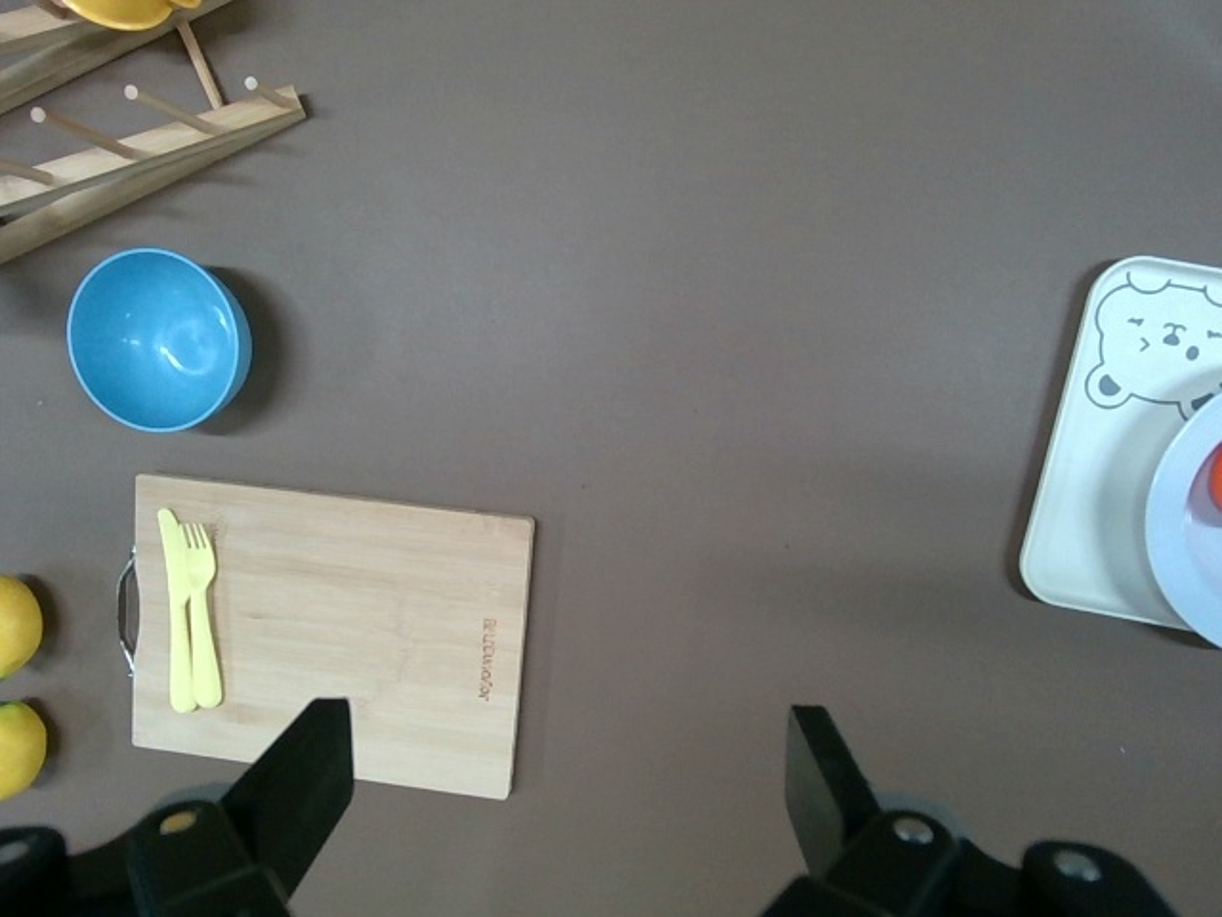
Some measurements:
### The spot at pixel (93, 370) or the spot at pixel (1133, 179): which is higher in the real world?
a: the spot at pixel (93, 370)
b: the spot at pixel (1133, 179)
a

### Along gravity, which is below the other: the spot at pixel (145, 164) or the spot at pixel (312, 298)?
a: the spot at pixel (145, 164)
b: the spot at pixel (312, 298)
b

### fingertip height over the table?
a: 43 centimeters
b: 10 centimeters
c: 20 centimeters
a

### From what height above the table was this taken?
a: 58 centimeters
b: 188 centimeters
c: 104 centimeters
a

